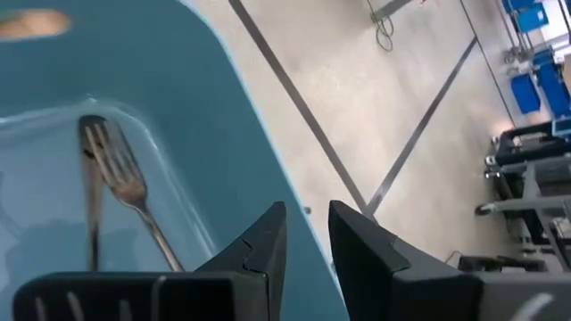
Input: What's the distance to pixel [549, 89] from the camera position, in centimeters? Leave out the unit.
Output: 432.1
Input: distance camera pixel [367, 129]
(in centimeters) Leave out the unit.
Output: 193.1
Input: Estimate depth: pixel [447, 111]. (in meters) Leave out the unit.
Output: 2.813
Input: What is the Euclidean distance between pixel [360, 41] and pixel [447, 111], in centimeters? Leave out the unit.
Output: 132.0
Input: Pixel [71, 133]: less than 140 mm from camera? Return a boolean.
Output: false
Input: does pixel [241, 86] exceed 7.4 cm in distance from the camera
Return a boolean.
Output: true
